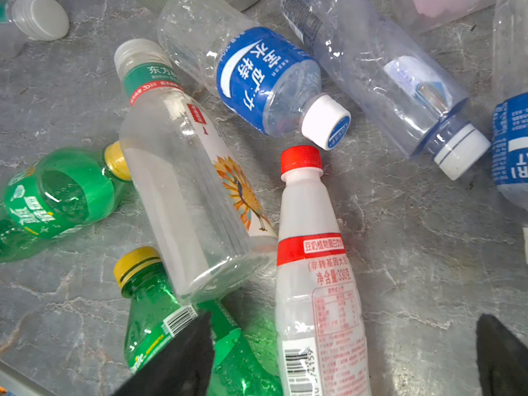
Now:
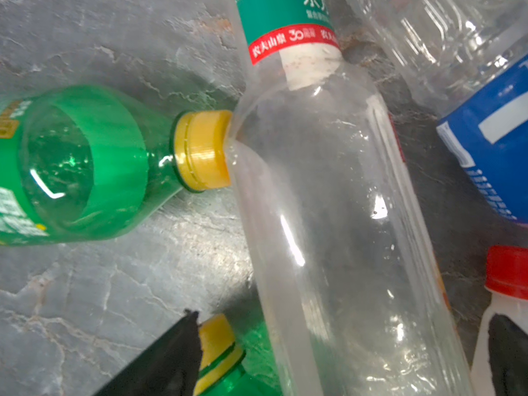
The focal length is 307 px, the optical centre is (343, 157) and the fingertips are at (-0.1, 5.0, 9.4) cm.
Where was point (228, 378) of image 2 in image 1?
[156, 274]
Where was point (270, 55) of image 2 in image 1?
[136, 100]
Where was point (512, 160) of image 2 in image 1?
[236, 100]
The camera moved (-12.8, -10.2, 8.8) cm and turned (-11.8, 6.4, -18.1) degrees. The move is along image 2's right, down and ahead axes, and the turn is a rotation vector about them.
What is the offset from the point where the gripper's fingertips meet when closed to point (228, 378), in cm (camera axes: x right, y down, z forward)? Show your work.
Same point in image 1: (156, 274)
Lens distortion: small
Corrected for the turn = (156, 274) rotated by (11.8, -6.4, 18.1) degrees = (95, 143)
Shift in y = 143 - 378 = -235 px
Pixels from centre = 143 - 157 = -14 px
Depth = (focal length × move down - pixels from centre × move ahead) / shift = (307 × (-10.2) - (-14) × 8.8) / (-235) = (-3131.4 - (-123.2)) / (-235) = -3008.2 / (-235) = 12.8 cm
Right of the camera ≈ -4.8 cm
Down from the camera ≈ 8.6 cm
Offset = (right, down, depth) - fingertips = (-4.8, 8.6, 12.8) - (-0.1, 5.0, 9.4) = (-4.7, 3.6, 3.4) cm
Between the fingers? no
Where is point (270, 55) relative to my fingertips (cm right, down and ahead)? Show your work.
Same point in image 1: (136, 100)
Lens distortion: small
Corrected for the turn = (136, 100) rotated by (11.8, -6.4, 18.1) degrees = (105, -58)
Shift in x = 105 - 270 = -165 px
Pixels from centre = 105 - 343 = -238 px
Depth = (focal length × move right - pixels from centre × move ahead) / shift = (307 × (-12.8) - (-238) × 8.8) / (-165) = (-3929.6 - (-2094.4)) / (-165) = -1835.2 / (-165) = 11.1 cm
Right of the camera ≈ -2.6 cm
Down from the camera ≈ -3.5 cm
Offset = (right, down, depth) - fingertips = (-2.6, -3.5, 11.1) - (-0.1, 5.0, 9.4) = (-2.5, -8.5, 1.7) cm
Between the fingers? no
